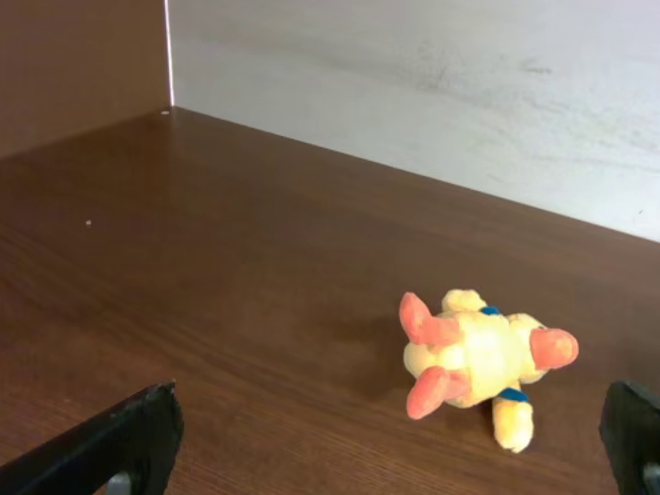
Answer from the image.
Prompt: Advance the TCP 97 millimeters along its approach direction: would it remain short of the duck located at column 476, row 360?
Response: Yes

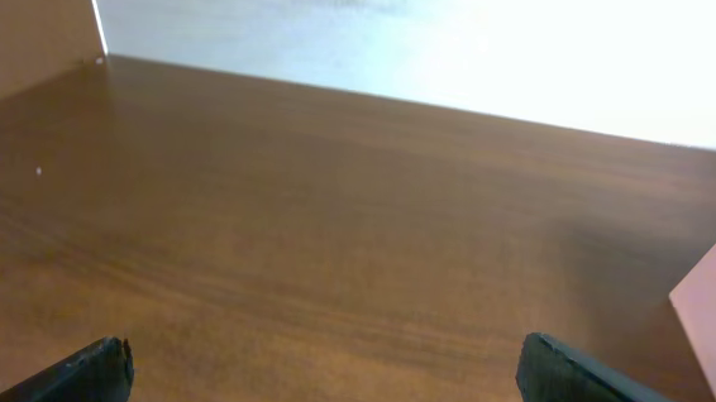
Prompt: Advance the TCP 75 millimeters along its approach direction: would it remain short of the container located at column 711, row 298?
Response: Yes

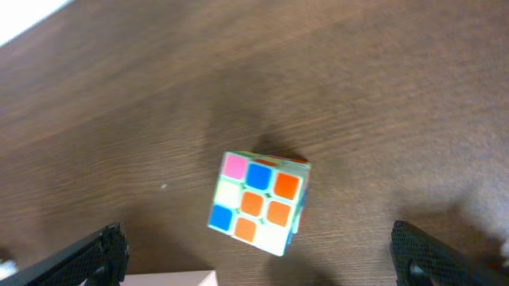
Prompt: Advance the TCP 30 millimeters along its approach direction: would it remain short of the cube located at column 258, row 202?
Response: Yes

